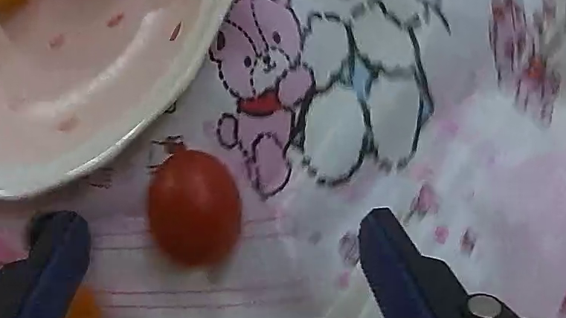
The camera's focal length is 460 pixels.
Query: I need to know whether the red tomato at x=195, y=206 is narrow enough for fingers that open to 0.01 meters. Is it?
Result: no
Query: Toward which side of the frame must the pink strawberry plate at x=13, y=105 be moved to get to the red tomato at x=195, y=206? Say left or right.
Result: right
Query: quick one: in the image, would the pink strawberry plate at x=13, y=105 go down or up to get to the red tomato at x=195, y=206?
Result: down
